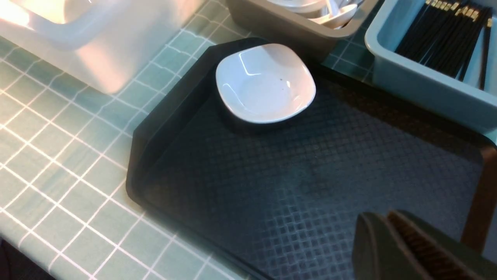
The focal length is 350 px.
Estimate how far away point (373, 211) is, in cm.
42.3
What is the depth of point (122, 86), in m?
0.501
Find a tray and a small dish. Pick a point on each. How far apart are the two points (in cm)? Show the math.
Tray: pixel (265, 189), depth ≈ 43.3 cm
Small dish: pixel (266, 86), depth ≈ 50.0 cm
Difference in the image plane ≈ 13.8 cm
Depth difference = 50.0 - 43.3 = 6.7 cm
Distance = sqrt(difference in the image plane^2 + depth difference^2) = sqrt(13.8^2 + 6.7^2) = 15.3 cm
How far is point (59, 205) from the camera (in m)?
0.419
